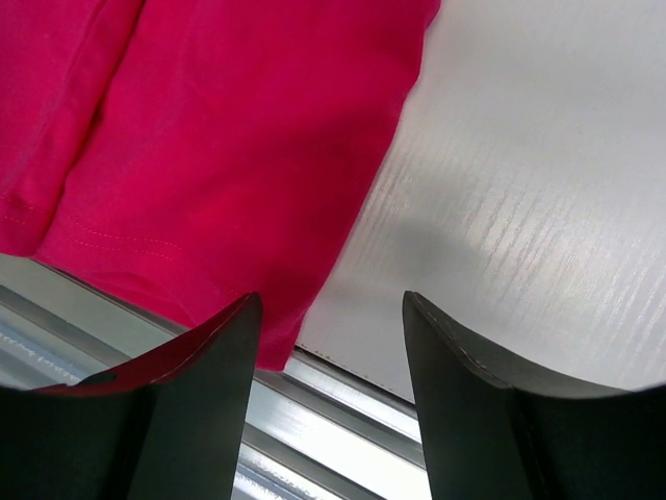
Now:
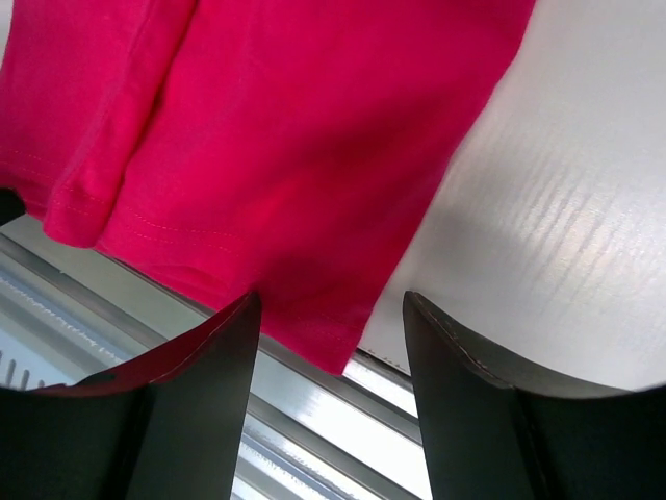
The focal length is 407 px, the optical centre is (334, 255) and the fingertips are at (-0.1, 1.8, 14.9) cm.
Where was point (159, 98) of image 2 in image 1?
[99, 113]
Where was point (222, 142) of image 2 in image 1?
[158, 154]
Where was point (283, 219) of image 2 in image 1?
[220, 226]
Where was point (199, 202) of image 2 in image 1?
[138, 211]
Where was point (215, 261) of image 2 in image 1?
[157, 268]
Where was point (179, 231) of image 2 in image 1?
[120, 239]
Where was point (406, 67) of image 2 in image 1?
[325, 88]
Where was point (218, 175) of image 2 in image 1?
[155, 185]
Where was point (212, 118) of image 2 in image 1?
[149, 132]
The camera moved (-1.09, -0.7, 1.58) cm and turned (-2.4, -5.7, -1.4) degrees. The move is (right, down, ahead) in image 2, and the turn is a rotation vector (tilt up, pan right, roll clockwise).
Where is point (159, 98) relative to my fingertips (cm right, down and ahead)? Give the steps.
Same point in image 1: (99, 113)
Lens distortion: small
Without the rotation = (99, 113) rotated by (2.4, 5.7, 1.4) degrees = (151, 96)
Shift in x = 151 − 159 = -8 px, too small to triangulate
Depth by eye ≈ 16.3 cm
Right of the camera = (x − centre x) × depth ÷ focal length = (159 − 334) × 16.3 ÷ 407 = -7.0 cm
Down from the camera = (y − centre y) × depth ÷ focal length = (98 − 255) × 16.3 ÷ 407 = -6.3 cm
Offset = (right, down, depth) − fingertips = (-7.0, -6.3, 16.3) − (-0.1, 1.8, 14.9) = (-6.9, -8.1, 1.4) cm
Is that point where the fingertips would close? no
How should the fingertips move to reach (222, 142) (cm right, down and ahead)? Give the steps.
Same point in image 1: (158, 154)
Lens distortion: small
Without the rotation = (158, 154) rotated by (2.4, 5.7, 1.4) degrees = (205, 136)
Shift in x = 205 − 222 = -17 px
Pixels from centre = 205 − 334 = -129 px
Depth = (focal length × move right − pixels from centre × move ahead) ÷ shift = (407 × (-1.09) − (-129) × 1.58) ÷ (-17) = (-443.63 − (-203.82)) ÷ (-17) = -239.81 ÷ (-17) = 14.1 cm
Right of the camera = (x − centre x) × depth ÷ focal length = (222 − 334) × 14.1 ÷ 407 = -3.9 cm
Down from the camera = (y − centre y) × depth ÷ focal length = (142 − 255) × 14.1 ÷ 407 = -3.9 cm
Offset = (right, down, depth) − fingertips = (-3.9, -3.9, 14.1) − (-0.1, 1.8, 14.9) = (-3.8, -5.7, -0.8) cm
Is that point where the fingertips would close? no
